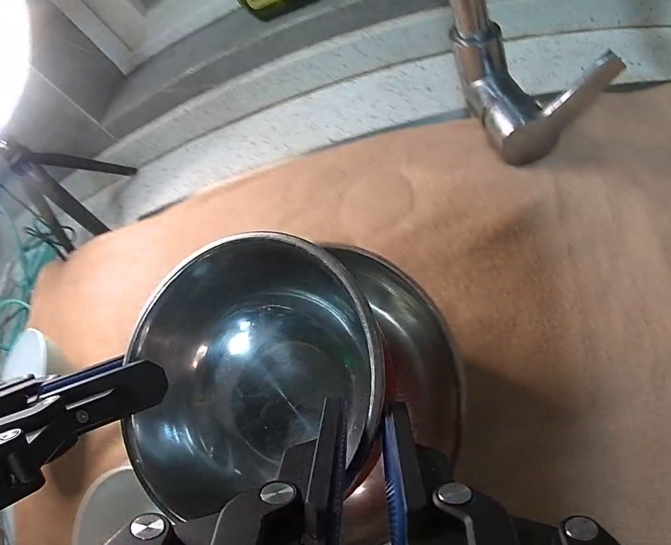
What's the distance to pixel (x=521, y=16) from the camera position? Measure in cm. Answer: About 32 centimeters.
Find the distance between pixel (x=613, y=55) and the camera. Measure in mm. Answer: About 166 millimeters.
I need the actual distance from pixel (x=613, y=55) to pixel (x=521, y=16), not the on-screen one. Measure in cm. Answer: About 21 centimeters.
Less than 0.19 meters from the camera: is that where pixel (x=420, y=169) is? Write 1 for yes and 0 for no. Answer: 0
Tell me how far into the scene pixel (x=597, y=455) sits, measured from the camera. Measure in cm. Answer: About 16 centimeters.
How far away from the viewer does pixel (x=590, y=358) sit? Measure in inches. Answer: About 7 inches.
